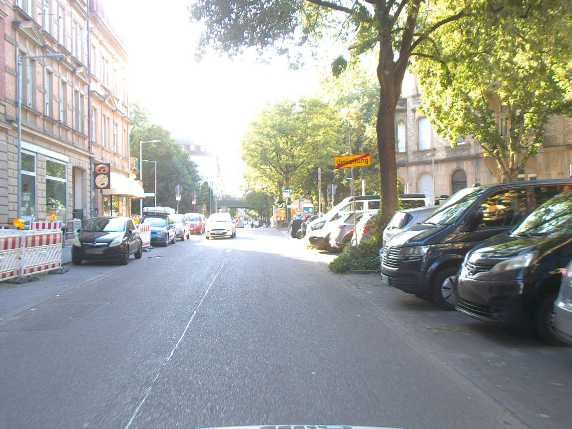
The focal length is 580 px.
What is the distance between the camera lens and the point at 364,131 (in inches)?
2609

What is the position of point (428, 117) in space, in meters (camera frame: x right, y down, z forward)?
(8.20, -5.35, 33.38)

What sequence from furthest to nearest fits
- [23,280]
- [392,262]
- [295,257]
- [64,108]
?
1. [64,108]
2. [295,257]
3. [23,280]
4. [392,262]

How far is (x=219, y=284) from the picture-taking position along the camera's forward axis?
1268cm

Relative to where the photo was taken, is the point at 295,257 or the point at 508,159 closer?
the point at 295,257

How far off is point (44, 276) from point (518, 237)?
11898mm

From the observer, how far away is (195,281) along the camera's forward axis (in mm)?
12983

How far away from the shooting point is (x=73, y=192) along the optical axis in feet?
105

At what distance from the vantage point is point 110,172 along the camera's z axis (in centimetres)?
3288

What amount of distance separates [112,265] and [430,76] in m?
11.5

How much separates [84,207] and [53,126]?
6.42 m

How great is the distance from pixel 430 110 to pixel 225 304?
74.2 feet

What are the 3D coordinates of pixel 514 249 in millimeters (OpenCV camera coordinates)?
(2743, 402, 6968)

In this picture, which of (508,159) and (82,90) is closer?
(82,90)

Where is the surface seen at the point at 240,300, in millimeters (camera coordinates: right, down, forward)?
(-810, 1468, 10331)

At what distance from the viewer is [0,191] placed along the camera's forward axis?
21.0 meters

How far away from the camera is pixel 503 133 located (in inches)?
1407

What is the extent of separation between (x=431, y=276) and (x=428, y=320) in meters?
0.93

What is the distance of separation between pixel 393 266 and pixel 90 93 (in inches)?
1069

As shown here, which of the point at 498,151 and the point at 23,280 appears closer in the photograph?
the point at 23,280

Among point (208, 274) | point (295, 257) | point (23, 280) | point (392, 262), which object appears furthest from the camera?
point (295, 257)

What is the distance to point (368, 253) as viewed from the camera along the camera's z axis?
14987mm

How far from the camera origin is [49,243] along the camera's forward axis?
1477 centimetres
